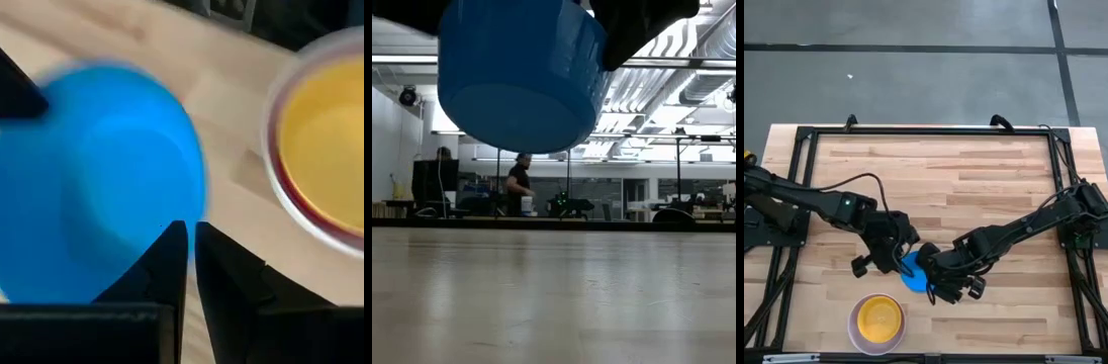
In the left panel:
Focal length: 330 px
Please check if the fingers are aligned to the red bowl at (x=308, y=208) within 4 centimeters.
No
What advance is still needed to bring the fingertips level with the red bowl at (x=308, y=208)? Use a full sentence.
In the pointing direction, the distance still to close between the jaws and the red bowl at (x=308, y=208) is 86 millimeters.
